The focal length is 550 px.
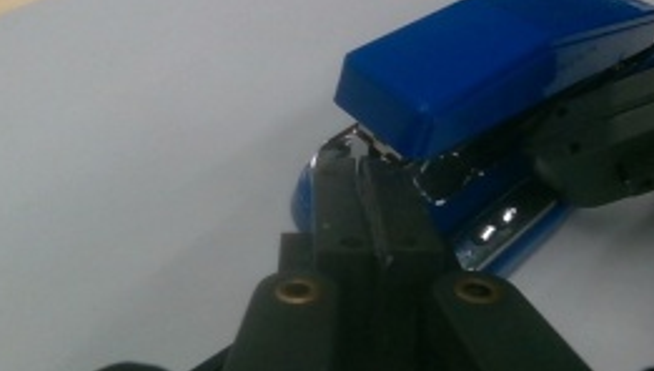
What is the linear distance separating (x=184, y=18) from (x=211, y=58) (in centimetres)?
2.9

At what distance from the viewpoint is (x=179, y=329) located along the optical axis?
132mm

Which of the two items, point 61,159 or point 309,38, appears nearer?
point 61,159

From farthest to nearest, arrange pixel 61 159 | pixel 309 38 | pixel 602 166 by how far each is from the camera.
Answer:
pixel 309 38
pixel 61 159
pixel 602 166

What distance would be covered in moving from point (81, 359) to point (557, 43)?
0.13 metres

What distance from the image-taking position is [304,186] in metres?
0.14

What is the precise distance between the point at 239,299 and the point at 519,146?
0.08 meters

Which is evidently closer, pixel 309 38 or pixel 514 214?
pixel 514 214

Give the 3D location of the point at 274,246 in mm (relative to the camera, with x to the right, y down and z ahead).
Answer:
(-14, 17, 147)

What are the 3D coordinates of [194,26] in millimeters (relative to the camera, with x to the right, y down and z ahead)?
(-52, -62, 209)

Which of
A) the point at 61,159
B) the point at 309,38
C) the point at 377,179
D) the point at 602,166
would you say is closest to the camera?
the point at 377,179

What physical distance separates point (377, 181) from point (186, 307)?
0.214ft

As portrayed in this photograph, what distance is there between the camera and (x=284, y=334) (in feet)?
0.21

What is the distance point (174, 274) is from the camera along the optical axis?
0.14 m

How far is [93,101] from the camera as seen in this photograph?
181 mm

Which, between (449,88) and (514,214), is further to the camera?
(514,214)

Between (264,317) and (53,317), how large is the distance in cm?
9.0

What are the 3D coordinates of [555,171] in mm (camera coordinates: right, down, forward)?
(53, -3, 130)

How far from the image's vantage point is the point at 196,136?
0.17 m

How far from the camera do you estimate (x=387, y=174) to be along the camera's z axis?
101mm

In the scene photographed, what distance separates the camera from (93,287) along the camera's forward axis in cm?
13.8

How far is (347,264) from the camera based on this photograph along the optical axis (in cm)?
7.9

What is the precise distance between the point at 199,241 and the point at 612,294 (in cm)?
10.8
